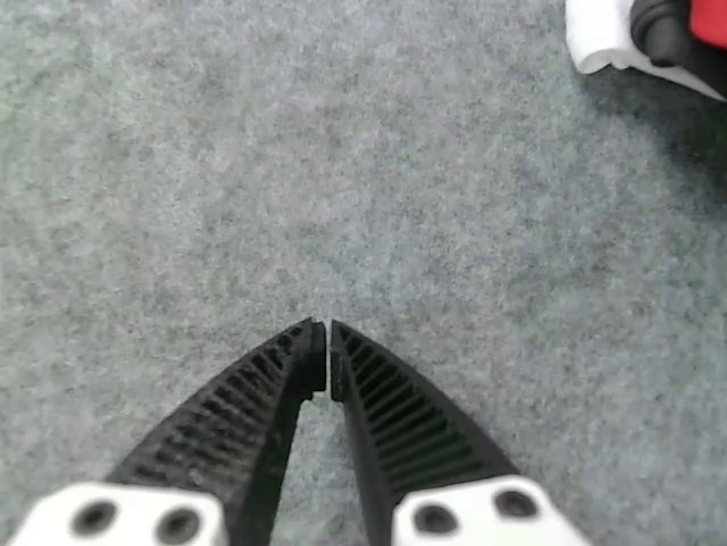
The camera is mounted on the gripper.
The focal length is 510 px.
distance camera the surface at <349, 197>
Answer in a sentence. The depth of the surface at <349, 197> is 137 millimeters.
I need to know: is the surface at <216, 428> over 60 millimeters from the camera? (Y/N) Y
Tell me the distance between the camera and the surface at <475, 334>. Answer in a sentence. The z-distance from the camera to the surface at <475, 334> is 131 millimeters.
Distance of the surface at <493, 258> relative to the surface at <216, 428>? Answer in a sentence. The surface at <216, 428> and the surface at <493, 258> are 79 millimeters apart.
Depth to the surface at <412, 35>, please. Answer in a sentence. From the viewpoint of this photo, the surface at <412, 35> is 139 millimeters away.
